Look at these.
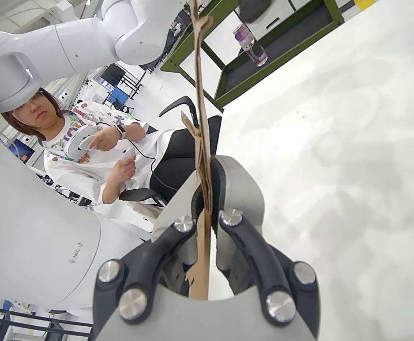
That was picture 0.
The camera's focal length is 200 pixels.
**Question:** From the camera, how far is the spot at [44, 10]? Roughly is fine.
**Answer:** ~410 centimetres

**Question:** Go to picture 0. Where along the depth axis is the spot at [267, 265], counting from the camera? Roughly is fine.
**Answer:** ~6 centimetres

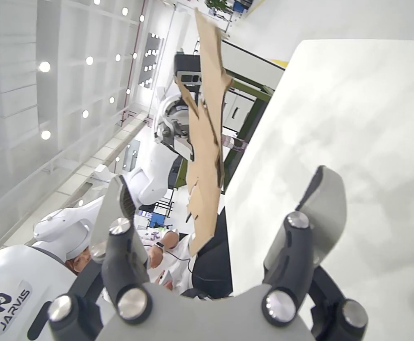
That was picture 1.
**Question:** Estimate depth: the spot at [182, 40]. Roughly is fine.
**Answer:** ~609 centimetres

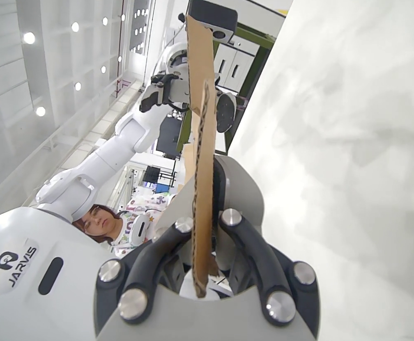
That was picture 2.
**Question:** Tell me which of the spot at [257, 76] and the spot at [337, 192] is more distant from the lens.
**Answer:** The spot at [257, 76]

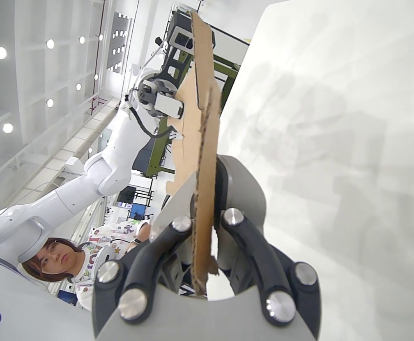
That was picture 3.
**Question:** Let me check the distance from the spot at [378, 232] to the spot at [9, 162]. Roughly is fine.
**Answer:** ~623 centimetres

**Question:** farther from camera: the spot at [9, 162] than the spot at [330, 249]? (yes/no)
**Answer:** Yes

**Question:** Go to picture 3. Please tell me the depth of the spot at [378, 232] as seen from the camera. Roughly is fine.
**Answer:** ~15 centimetres

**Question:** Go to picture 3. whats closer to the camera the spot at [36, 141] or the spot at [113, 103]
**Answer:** The spot at [36, 141]

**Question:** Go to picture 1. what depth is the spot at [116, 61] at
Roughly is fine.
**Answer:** ~597 centimetres

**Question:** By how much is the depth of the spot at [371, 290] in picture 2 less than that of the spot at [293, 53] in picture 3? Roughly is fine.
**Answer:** 14 centimetres

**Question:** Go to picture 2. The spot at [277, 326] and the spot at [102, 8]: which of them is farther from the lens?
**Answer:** The spot at [102, 8]

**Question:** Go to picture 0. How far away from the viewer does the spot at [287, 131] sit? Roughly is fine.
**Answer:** ~38 centimetres

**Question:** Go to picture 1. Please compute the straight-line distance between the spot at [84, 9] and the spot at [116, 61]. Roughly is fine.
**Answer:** ~185 centimetres

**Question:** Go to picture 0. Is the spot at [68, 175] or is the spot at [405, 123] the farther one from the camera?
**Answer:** The spot at [68, 175]

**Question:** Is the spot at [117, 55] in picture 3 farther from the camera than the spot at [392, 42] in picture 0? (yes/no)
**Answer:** Yes

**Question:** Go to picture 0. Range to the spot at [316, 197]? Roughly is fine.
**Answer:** ~28 centimetres

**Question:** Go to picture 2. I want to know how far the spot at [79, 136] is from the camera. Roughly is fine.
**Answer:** ~588 centimetres

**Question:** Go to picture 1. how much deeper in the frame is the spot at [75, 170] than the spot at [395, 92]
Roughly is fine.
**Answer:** ~562 centimetres

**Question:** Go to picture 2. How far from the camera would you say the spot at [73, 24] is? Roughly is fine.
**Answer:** ~440 centimetres

